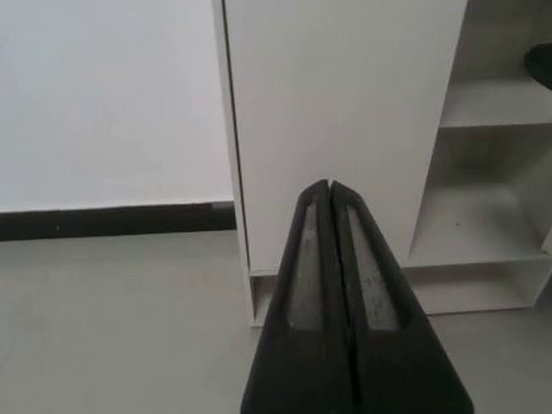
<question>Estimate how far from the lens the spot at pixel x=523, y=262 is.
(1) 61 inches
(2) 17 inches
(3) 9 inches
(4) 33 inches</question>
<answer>4</answer>
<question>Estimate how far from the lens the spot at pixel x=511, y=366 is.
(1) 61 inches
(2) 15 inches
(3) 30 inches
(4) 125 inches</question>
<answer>3</answer>
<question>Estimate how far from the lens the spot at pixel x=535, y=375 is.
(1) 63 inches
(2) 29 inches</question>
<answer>2</answer>
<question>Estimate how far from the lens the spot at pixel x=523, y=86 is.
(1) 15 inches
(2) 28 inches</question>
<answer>2</answer>
